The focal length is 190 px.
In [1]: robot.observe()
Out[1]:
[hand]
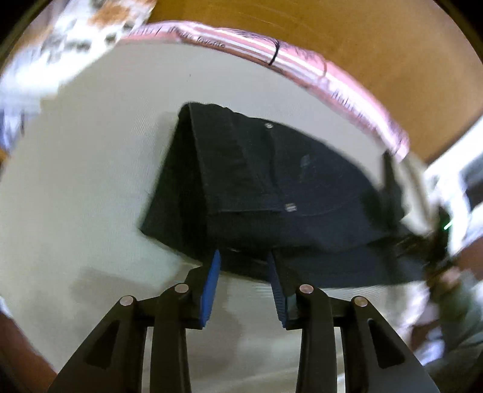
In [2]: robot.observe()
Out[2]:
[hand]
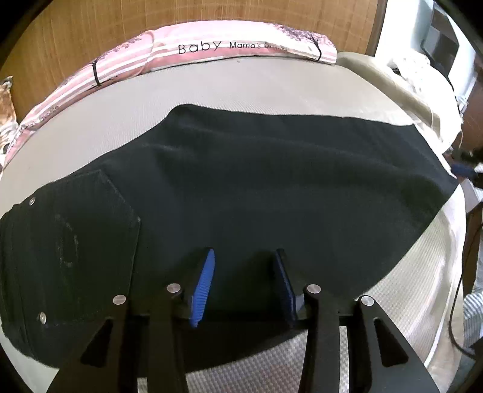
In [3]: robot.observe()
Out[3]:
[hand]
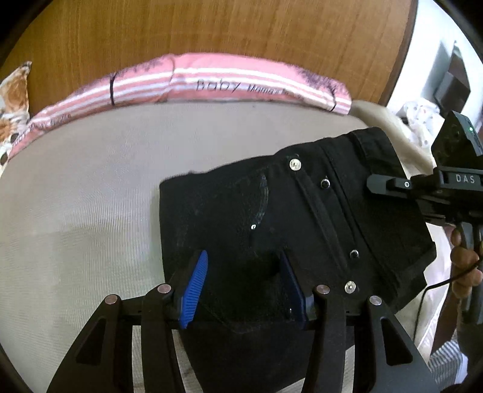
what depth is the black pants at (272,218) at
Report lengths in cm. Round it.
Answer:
roughly 13 centimeters
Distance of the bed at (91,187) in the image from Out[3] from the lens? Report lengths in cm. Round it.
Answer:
roughly 19 centimeters
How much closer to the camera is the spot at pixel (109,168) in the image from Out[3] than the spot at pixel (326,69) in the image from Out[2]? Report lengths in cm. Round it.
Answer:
18 centimeters
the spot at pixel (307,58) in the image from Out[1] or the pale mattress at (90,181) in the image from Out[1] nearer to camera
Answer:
the pale mattress at (90,181) in the image from Out[1]
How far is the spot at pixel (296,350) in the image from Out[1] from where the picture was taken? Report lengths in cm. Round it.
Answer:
roughly 17 centimeters
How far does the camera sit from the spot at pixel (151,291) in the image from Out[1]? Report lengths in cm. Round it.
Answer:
roughly 15 centimeters
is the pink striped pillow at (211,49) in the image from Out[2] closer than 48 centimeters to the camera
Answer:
yes
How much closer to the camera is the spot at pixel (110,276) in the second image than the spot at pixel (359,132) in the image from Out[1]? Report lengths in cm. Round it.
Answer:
37 centimeters
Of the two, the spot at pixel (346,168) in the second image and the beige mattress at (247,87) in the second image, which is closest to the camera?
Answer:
the spot at pixel (346,168) in the second image
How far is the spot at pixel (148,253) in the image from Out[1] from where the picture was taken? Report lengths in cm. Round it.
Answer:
roughly 16 centimeters
